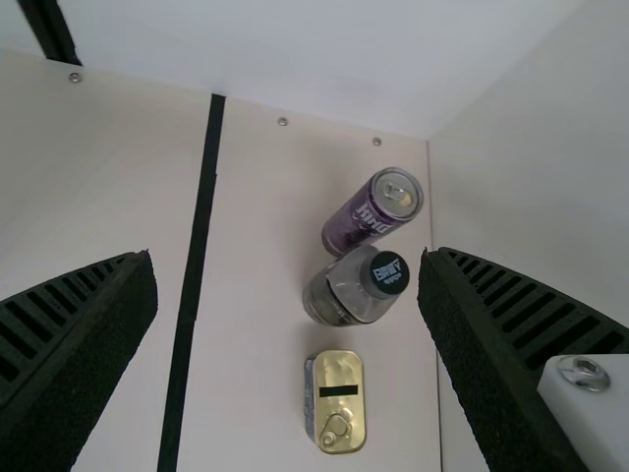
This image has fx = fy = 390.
Of the two, pixel (333, 255) and pixel (326, 441), which one is farther back? Tell me briefly.

My answer is pixel (333, 255).

whats closer to the camera pixel (380, 348) or pixel (609, 293)
Tell me briefly.

Pixel (609, 293) is the nearer one.

What distance is pixel (594, 256) from the camera at? Roughly is fine. Tell me briefly.

Pixel (594, 256) sits about 32cm away.

